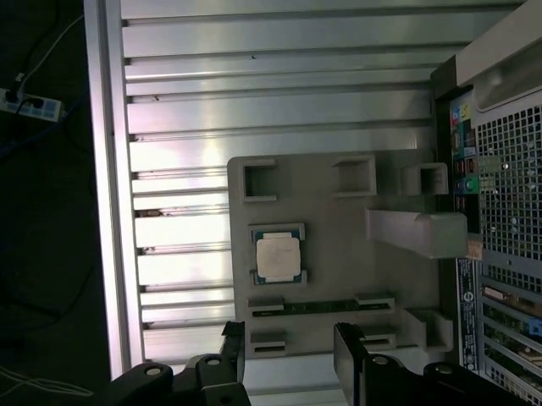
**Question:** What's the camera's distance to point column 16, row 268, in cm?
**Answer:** 113.9 cm.

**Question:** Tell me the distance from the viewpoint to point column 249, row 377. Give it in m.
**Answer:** Maybe 0.358 m.

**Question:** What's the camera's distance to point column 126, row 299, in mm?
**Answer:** I'd estimate 350 mm.

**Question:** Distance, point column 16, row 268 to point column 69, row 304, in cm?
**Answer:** My estimate is 21.5 cm.

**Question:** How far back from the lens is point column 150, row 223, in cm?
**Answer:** Roughly 35.0 cm from the viewpoint.

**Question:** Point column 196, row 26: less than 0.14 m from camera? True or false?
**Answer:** False.

